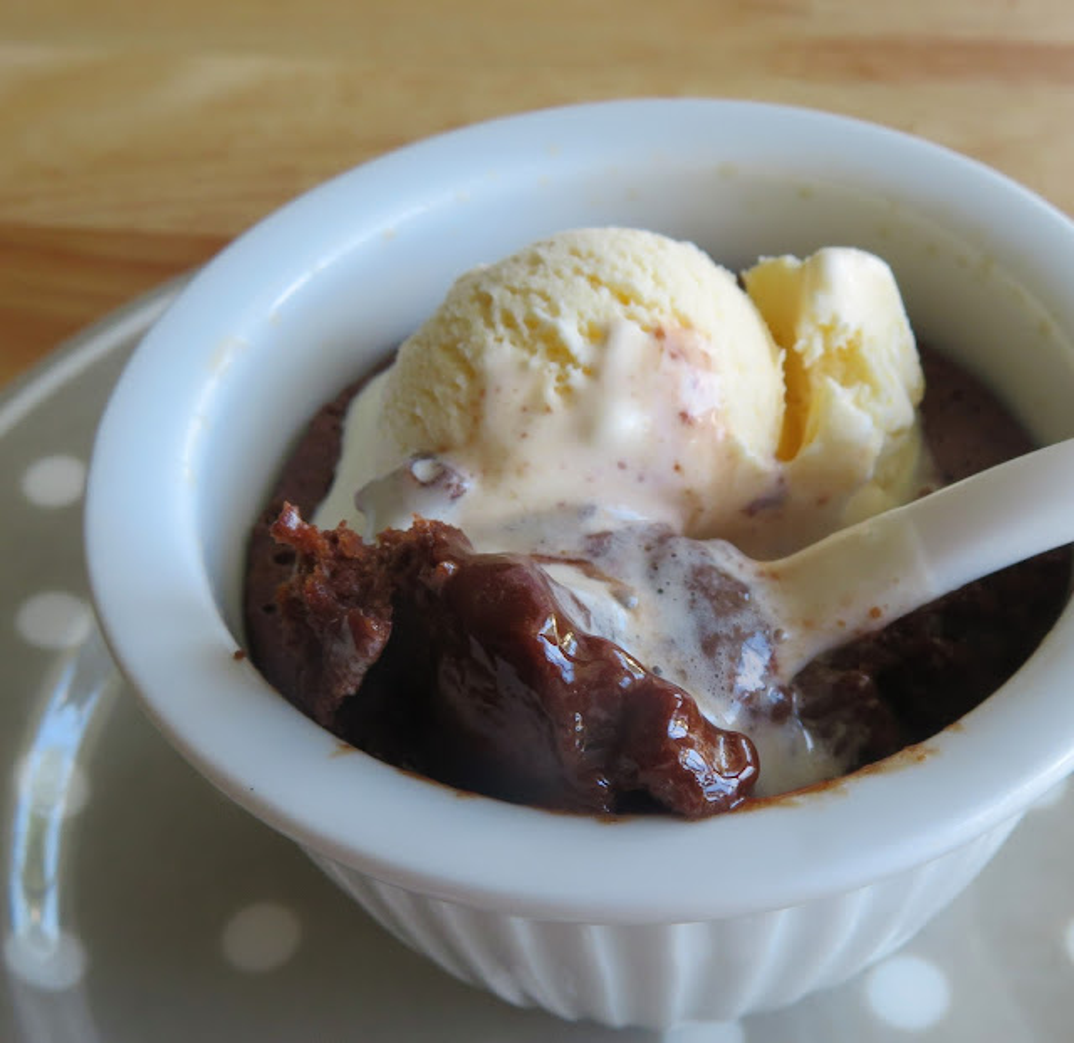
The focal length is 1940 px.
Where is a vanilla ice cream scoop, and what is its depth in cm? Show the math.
Location: (593, 386)
Endpoints: (385, 383), (781, 389)
Span in pixels = √((781 - 385)² + (389 - 383)²) = 396 px
True span ≈ 3.9 cm
Distance = focal length × true span / span in pixels = 1940 × 3.9 / 396 = 19.1 cm
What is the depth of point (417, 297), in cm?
21.9
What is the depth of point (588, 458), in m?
0.187
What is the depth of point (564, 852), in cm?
15.4
